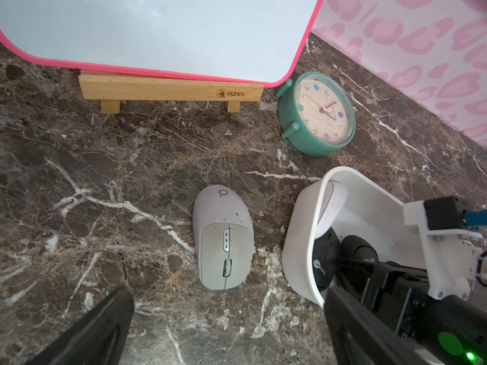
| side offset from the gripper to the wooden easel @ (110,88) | left: 4 inches |
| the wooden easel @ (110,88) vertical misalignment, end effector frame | up: 3 inches |
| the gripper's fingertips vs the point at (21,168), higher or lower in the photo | lower |
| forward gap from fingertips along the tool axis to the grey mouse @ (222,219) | 4 inches |
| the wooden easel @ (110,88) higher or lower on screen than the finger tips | higher |
